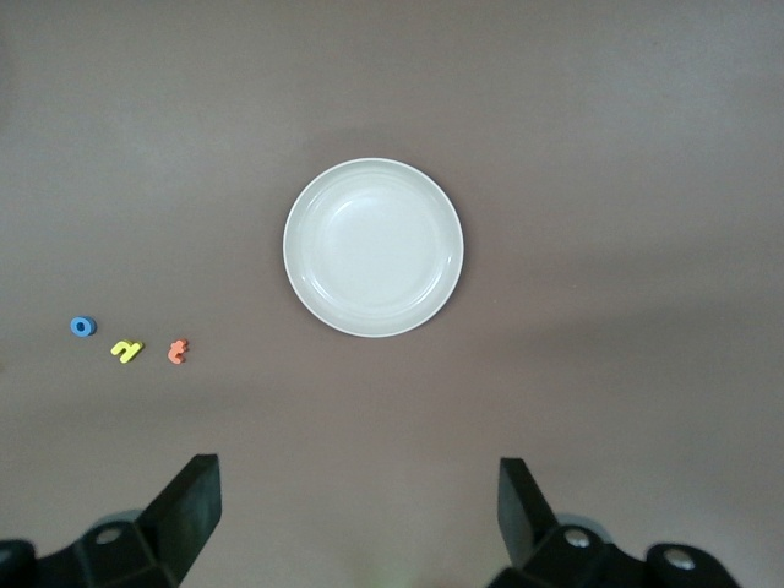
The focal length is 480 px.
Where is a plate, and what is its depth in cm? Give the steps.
Position in the image: (374, 235)
Edges: (283, 247), (462, 247)
Size in pixels = 462 - 283 = 179 px
Physical size ≈ 19.7 cm
Distance from the camera = focal length · physical size / size in pixels = 480 · 19.7 / 179 = 52.8 cm
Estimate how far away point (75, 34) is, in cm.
49.9
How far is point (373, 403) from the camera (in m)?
0.589
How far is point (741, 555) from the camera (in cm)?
61.7
